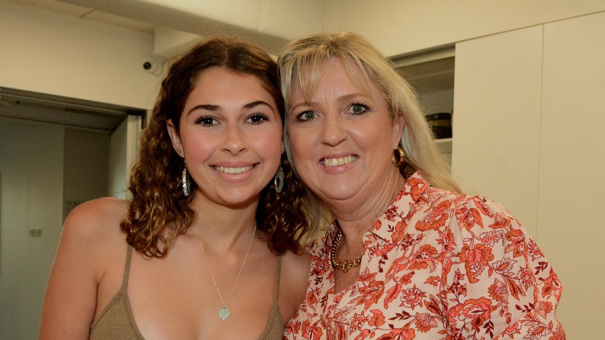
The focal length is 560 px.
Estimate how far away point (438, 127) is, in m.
3.389
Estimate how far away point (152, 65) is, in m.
4.484
